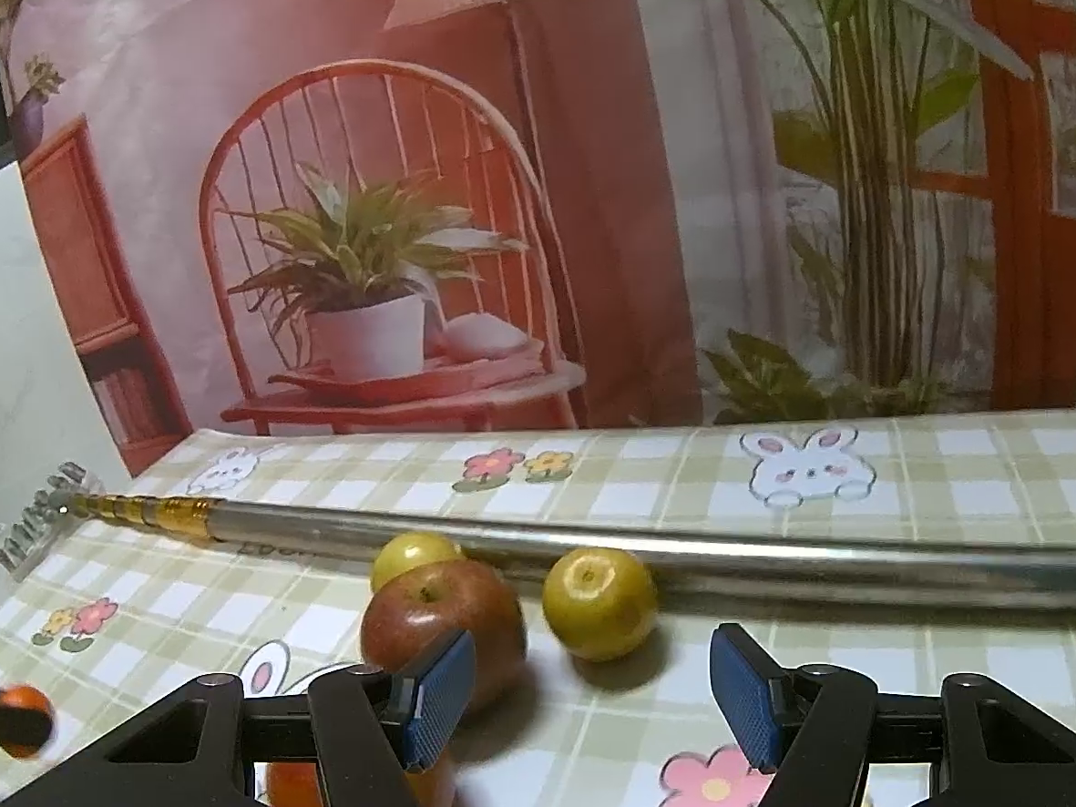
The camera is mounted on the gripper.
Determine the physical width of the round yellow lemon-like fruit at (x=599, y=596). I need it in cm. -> ~4.5 centimetres
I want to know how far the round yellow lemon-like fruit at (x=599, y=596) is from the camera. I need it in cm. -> ~25.7 centimetres
